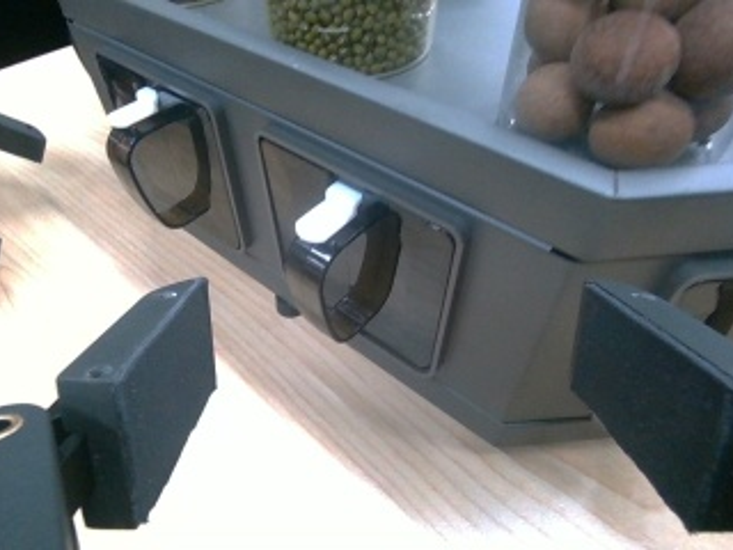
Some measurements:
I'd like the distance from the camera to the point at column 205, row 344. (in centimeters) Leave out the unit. 9.2
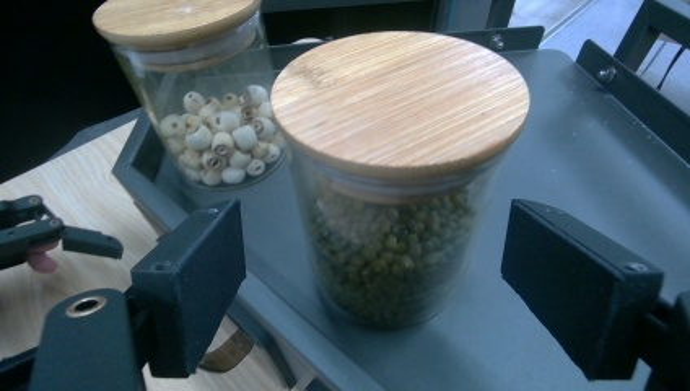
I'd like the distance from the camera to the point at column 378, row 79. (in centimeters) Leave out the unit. 9.2
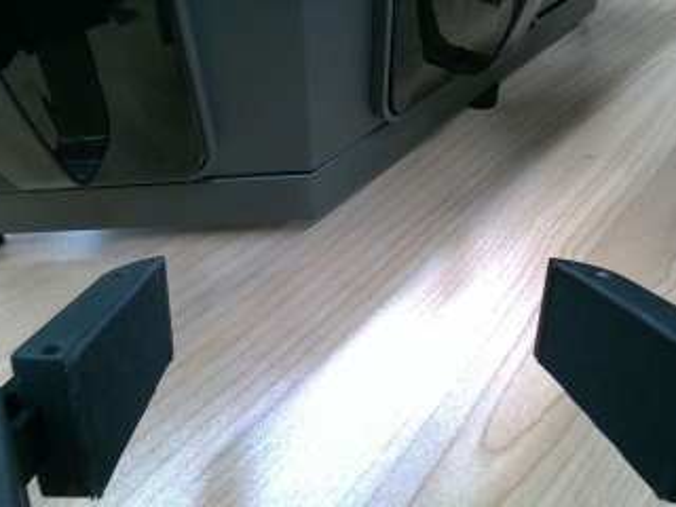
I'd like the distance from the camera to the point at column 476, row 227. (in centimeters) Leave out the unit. 20.2
